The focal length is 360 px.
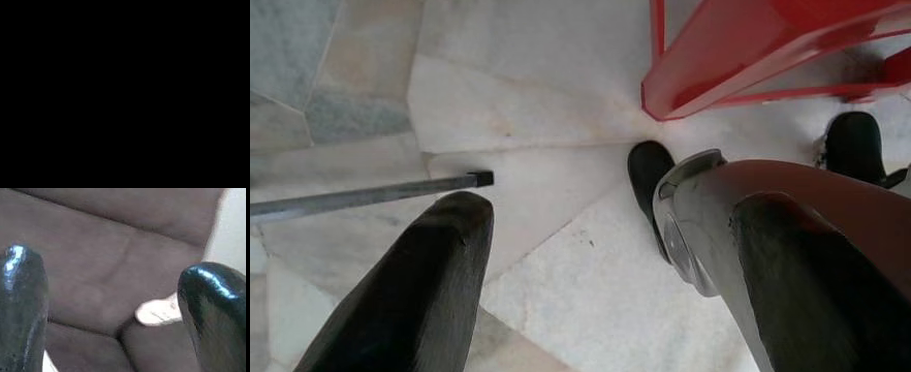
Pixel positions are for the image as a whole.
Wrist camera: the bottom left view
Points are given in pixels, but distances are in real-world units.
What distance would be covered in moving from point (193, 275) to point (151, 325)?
0.878 meters

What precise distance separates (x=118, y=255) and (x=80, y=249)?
11.2cm

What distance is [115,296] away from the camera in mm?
957

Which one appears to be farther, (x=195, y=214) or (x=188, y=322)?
(x=195, y=214)

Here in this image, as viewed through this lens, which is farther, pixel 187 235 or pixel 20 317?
pixel 187 235

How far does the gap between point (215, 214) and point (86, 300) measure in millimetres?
456

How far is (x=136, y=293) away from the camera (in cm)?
98.5

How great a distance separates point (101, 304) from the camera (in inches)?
36.95

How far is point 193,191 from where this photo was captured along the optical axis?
102.2 cm

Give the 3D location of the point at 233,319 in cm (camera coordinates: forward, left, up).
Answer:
(7.8, -2.2, -0.8)

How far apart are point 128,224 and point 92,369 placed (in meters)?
0.404

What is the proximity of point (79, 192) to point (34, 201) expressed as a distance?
11.4 cm

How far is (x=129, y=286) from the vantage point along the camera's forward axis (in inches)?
38.33

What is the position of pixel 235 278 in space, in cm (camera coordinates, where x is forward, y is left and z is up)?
(9.0, -2.6, 0.0)

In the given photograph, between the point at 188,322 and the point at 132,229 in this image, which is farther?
the point at 132,229

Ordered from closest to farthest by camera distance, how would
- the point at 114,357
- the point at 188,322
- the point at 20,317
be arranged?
the point at 20,317
the point at 188,322
the point at 114,357

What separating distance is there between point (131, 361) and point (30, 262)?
0.842m

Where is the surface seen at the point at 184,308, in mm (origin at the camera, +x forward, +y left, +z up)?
(105, -17, -8)

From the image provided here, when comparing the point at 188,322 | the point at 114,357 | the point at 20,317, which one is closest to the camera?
the point at 20,317

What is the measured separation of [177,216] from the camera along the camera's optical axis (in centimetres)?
101.4

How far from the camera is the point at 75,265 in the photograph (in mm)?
886

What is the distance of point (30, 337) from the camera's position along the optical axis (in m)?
0.065

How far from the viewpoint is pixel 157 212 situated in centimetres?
98.5
